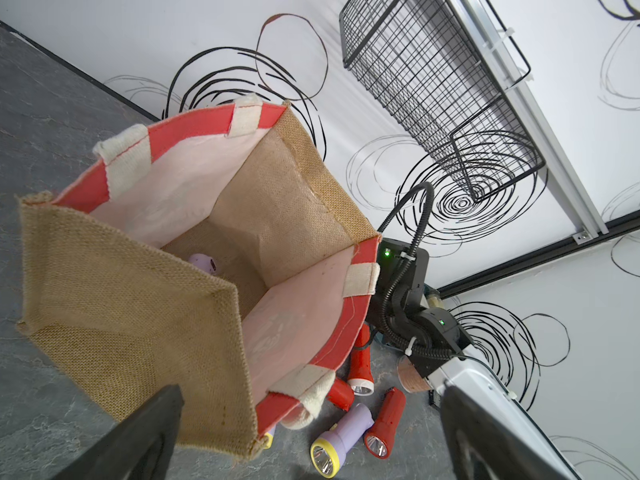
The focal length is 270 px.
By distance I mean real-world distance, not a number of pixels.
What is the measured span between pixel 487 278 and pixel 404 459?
560 mm

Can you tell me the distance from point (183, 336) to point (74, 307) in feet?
0.27

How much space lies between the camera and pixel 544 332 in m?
0.70

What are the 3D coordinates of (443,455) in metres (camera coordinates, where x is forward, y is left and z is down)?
(0.583, -0.264, 0.434)

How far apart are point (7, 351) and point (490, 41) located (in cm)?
64.4

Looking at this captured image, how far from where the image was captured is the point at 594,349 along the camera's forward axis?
62.4 cm

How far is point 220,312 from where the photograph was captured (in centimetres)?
16.6

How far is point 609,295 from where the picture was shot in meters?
0.64

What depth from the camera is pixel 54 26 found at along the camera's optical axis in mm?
392

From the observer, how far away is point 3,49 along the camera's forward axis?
34.8 cm

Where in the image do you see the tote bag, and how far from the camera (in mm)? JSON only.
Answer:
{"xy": [129, 299], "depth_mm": 181}

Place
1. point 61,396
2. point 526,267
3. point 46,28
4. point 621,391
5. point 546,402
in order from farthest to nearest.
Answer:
point 526,267 → point 546,402 → point 621,391 → point 46,28 → point 61,396

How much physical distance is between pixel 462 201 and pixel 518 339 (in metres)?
0.40

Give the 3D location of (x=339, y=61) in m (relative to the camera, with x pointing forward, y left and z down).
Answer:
(0.440, -0.030, -0.271)

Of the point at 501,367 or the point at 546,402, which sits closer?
the point at 546,402

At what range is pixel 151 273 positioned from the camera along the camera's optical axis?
15.0cm

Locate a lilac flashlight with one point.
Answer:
(203,263)

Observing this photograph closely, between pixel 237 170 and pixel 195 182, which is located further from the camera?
pixel 237 170

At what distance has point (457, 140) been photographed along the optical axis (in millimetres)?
532
